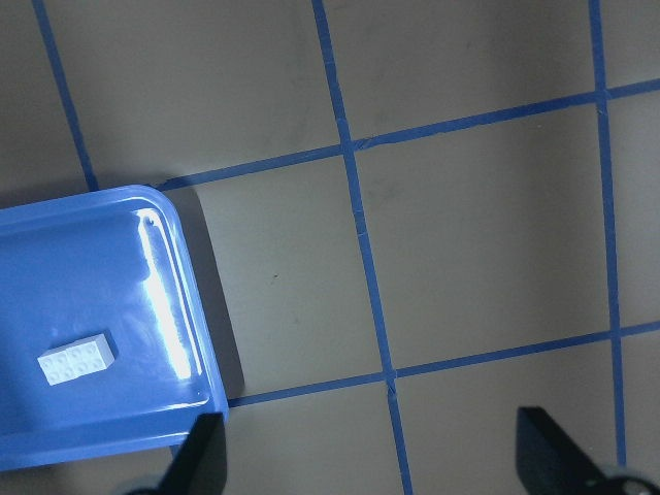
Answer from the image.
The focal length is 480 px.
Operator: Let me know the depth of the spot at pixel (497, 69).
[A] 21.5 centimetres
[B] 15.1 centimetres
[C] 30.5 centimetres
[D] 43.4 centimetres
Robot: D
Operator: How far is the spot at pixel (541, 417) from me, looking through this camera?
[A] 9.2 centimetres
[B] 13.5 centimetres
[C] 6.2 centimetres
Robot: B
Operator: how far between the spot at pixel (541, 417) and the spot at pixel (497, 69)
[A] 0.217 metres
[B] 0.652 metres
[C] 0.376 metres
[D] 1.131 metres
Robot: C
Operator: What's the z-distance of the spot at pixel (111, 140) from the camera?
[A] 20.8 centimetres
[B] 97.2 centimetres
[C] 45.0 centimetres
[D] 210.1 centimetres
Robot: C
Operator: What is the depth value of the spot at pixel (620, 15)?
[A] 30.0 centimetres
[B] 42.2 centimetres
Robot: B
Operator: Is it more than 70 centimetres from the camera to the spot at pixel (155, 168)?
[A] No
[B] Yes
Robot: A
